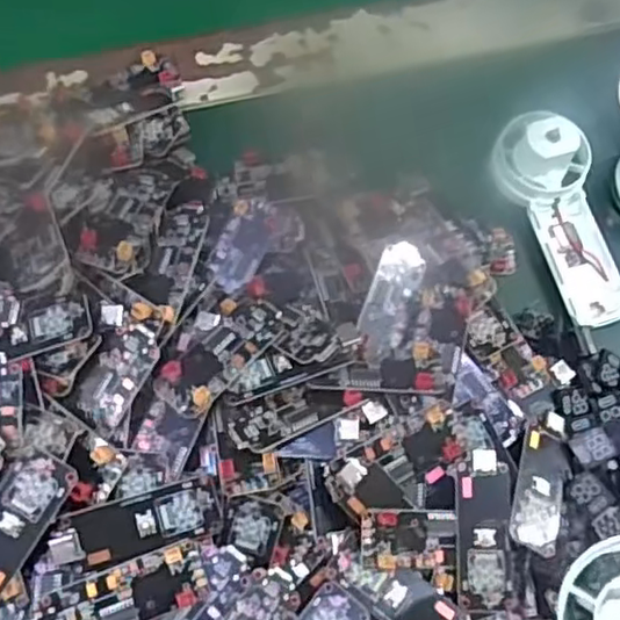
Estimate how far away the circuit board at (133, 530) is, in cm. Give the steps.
Edges: (78, 544), (217, 498)
Physical size ≈ 4.6 cm
Apparent size = √((217 − 78)² + (544 − 498)²) = 146 px
Focal length ≈ 750 px
Depth = focal length × physical size / apparent size = 750 × 4.6 / 146 = 23.6 cm
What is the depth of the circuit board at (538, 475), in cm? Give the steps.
Edges: (552, 412), (529, 549)
Physical size ≈ 5.0 cm
Apparent size = √((552 − 529)² + (549 − 412)²) = 139 px
Depth = focal length × physical size / apparent size = 750 × 5.0 / 139 = 27.0 cm
